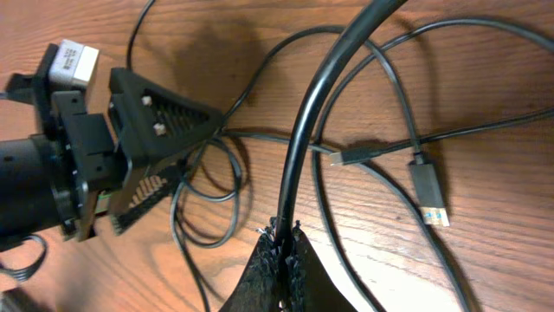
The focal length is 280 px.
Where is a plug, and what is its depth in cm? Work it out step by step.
Pixel: (429, 193)
Edges: (418, 152), (438, 224)
Size in the image = √((438 − 418)² + (224 − 152)²) = 75 px
Real size ≈ 4.4 cm
Depth = focal length × real size / size in the image = 280 × 4.4 / 75 = 16.4 cm
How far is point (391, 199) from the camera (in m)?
0.181
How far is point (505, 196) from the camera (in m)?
0.150
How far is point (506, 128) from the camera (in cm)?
15.2
